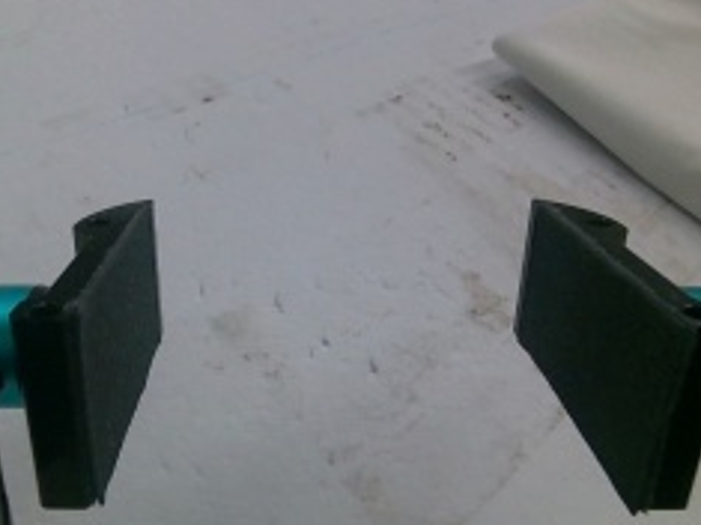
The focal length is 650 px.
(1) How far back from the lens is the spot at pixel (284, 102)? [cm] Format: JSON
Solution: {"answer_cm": 24.2}
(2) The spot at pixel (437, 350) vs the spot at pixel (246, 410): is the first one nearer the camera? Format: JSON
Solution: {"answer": false}
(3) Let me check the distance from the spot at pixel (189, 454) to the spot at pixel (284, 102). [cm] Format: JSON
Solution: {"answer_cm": 14.3}
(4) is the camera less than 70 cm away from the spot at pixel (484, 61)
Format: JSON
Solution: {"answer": true}
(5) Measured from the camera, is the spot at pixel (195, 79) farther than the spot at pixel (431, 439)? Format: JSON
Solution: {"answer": true}
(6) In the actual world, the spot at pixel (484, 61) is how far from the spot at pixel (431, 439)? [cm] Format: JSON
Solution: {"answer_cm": 19.8}
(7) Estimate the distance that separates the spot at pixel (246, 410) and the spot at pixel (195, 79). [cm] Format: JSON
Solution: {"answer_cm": 13.9}
